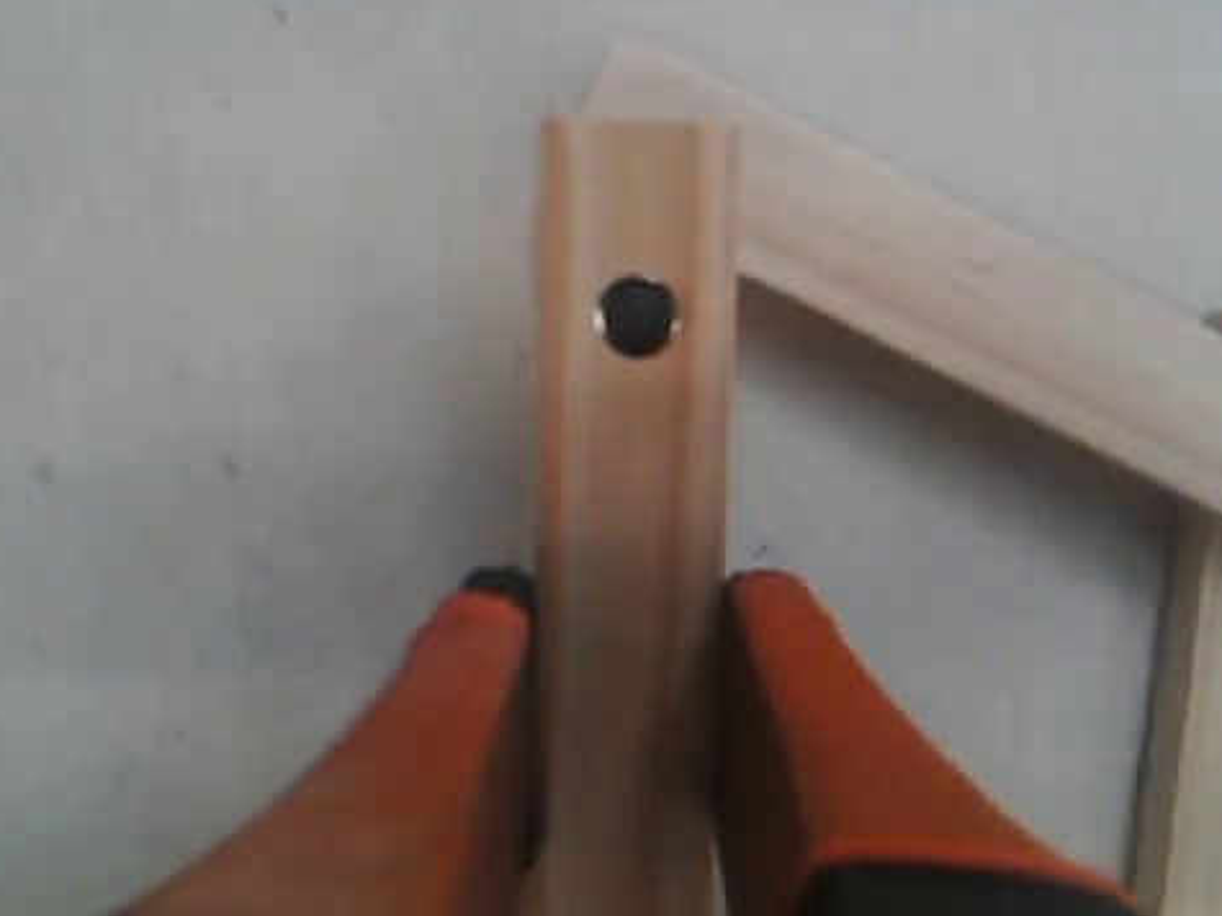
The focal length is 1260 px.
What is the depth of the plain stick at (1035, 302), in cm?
14.0
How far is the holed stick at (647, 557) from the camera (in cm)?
10.1
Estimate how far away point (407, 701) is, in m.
0.087
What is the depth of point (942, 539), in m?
0.151
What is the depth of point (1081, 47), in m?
0.151
